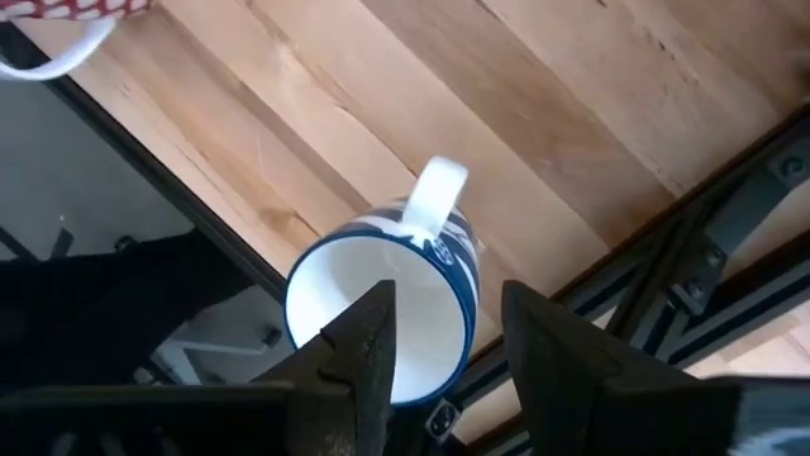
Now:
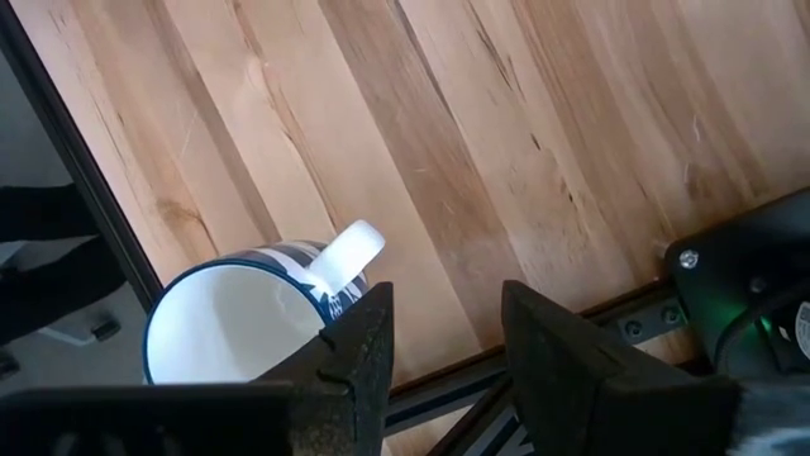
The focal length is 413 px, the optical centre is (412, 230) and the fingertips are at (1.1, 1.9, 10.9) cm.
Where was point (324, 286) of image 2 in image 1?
[423, 232]
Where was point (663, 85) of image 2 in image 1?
out of view
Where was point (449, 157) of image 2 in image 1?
[507, 61]
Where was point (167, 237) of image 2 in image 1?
[277, 240]
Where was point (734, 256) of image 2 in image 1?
out of view
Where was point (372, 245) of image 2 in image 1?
[455, 177]
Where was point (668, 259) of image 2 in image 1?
out of view
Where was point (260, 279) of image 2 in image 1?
[365, 246]
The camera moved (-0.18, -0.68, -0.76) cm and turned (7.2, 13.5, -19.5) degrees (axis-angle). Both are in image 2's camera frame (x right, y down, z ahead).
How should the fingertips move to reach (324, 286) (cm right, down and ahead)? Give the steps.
Same point in image 1: (423, 232)
Lens distortion: small
Without the rotation = (423, 232) rotated by (-7.2, -13.5, 19.5) degrees = (316, 271)
Parallax in y = 271 - 286 = -15 px
Pixels from centre = 271 - 230 = 41 px
Depth = (focal length * move down - pixels from centre * move ahead) / parallax = (413 * (-0.68) - 41 * (-0.76)) / (-15) = (-280.84 - (-31.16)) / (-15) = -249.68 / (-15) = 16.6 cm
Right of the camera = (x - centre x) * depth / focal length = (324 - 412) * 16.6 / 413 = -3.5 cm
Down from the camera = (y - centre y) * depth / focal length = (286 - 230) * 16.6 / 413 = 2.3 cm
Offset = (right, down, depth) - fingertips = (-3.5, 2.3, 16.6) - (1.1, 1.9, 10.9) = (-4.6, 0.4, 5.7) cm
Between the fingers? no
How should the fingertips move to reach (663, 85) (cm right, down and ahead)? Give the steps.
Same point in image 1: out of view, so can't triangulate
Depth by eye: about 23.2 cm
Right of the camera: about 14.3 cm
Down from the camera: about -8.3 cm
Offset = (right, down, depth) - fingertips = (14.3, -8.3, 23.2) - (1.1, 1.9, 10.9) = (13.2, -10.2, 12.3) cm
Between the fingers? no
